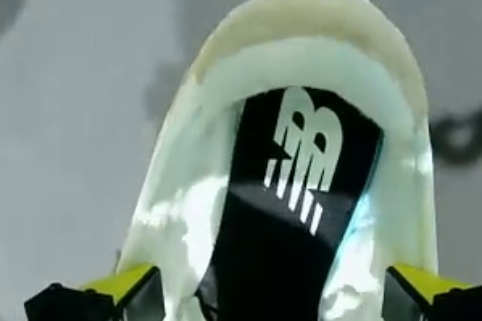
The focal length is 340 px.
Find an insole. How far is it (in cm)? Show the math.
Location: (318, 163)
Edges: (220, 230), (334, 257)
Size in pixels = sqrt((334 - 220)**2 + (257 - 230)**2) = 117 px
Real size ~ 5.0 cm
Distance from the camera = focal length * real size / size in pixels = 340 * 5.0 / 117 = 14.5 cm
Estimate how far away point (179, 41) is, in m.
0.172
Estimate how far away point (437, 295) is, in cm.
7.6
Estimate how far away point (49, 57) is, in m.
0.176
